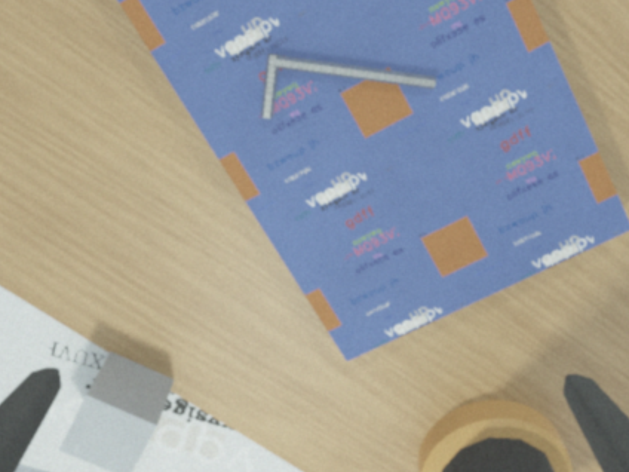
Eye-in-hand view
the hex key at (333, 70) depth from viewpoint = 12.5 inches
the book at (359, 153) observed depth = 13.3 inches
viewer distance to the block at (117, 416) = 14.9 inches
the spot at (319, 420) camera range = 16.8 inches
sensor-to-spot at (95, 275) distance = 15.4 inches
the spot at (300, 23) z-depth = 12.4 inches
